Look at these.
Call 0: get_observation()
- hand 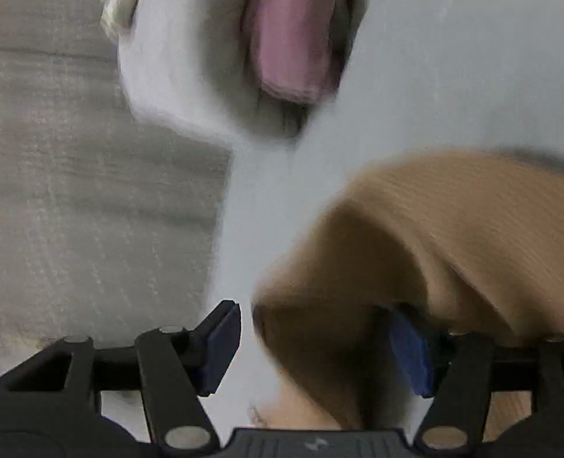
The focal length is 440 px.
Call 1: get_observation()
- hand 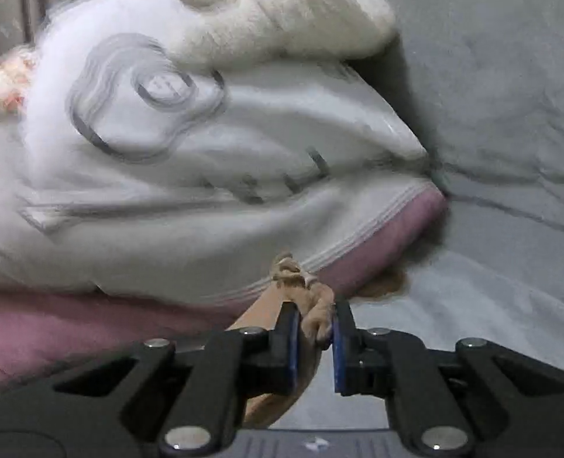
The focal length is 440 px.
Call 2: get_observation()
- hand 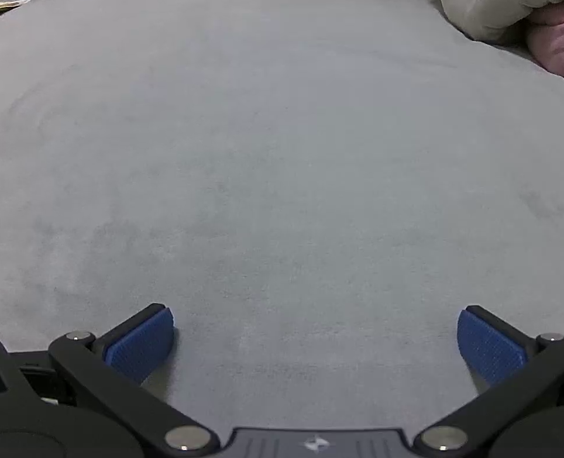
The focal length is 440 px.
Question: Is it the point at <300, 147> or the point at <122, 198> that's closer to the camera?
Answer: The point at <122, 198> is nearer.

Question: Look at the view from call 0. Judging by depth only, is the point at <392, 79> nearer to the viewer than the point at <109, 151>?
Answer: Yes

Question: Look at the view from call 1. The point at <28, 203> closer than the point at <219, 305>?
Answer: Yes

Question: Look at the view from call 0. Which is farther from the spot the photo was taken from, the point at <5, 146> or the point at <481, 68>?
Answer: The point at <5, 146> is farther.

